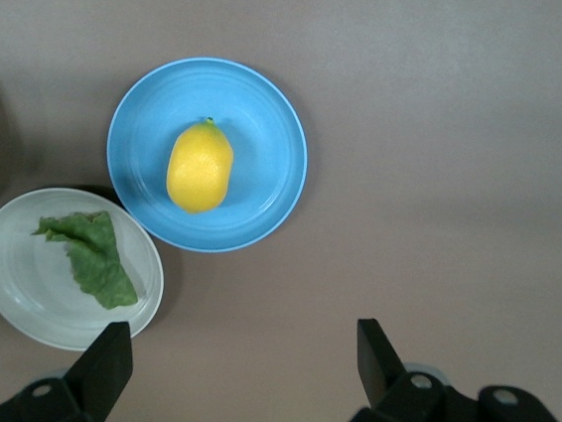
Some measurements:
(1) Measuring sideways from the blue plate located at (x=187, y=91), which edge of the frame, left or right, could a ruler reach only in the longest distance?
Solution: Right.
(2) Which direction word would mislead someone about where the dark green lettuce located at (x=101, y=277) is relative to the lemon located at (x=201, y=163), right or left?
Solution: Right.
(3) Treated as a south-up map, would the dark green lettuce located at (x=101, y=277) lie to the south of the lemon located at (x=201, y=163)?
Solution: No.
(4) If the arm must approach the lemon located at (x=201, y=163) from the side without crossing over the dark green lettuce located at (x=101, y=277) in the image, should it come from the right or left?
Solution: Right.
